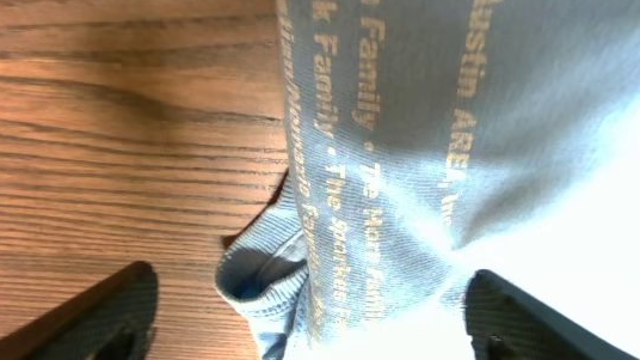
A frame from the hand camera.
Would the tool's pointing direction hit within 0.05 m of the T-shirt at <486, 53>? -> no
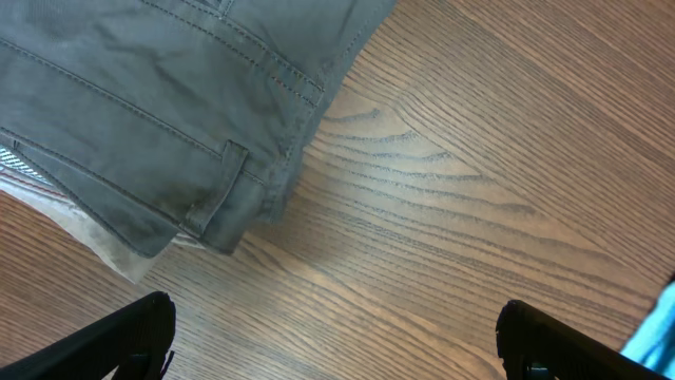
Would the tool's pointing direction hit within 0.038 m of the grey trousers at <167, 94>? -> no
